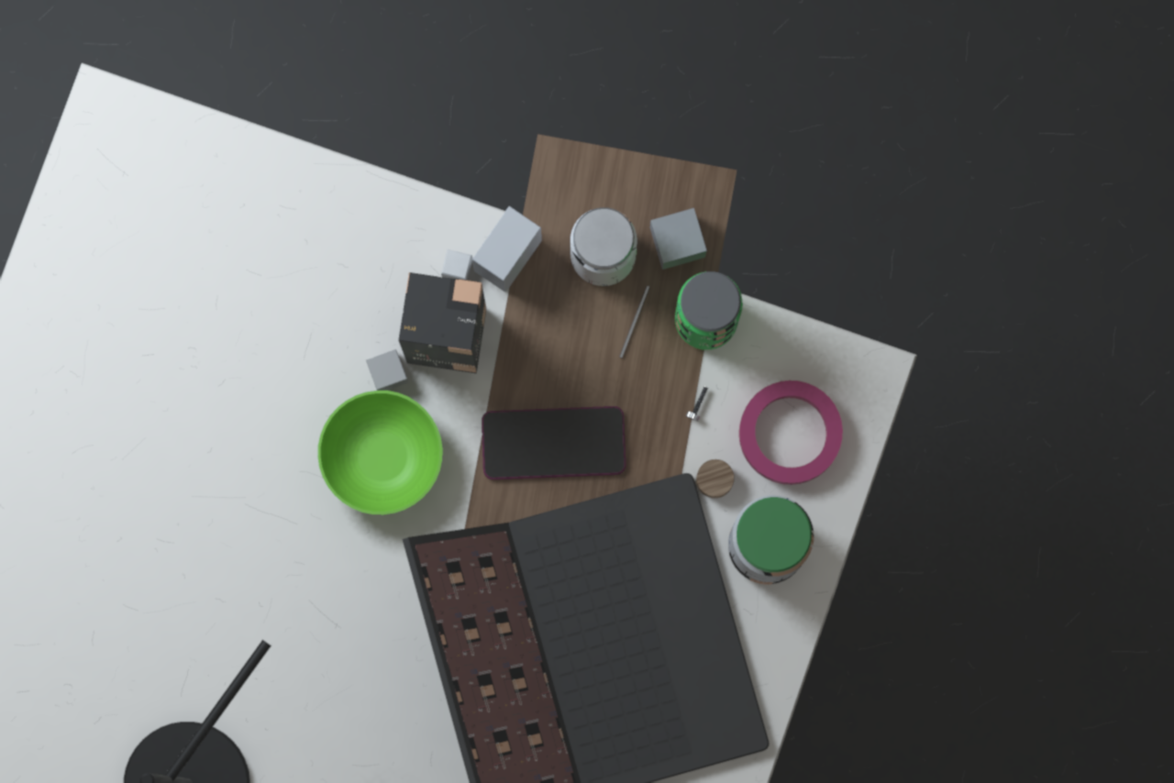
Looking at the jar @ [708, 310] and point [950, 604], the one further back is point [950, 604].
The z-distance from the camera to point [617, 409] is 3.98 m.
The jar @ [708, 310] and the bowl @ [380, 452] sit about 0.39 m from each other.
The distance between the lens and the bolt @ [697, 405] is 3.98 m.
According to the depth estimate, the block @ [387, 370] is 3.96 m from the camera.
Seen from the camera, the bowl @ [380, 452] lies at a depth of 3.98 m.
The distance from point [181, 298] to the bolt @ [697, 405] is 0.56 m.
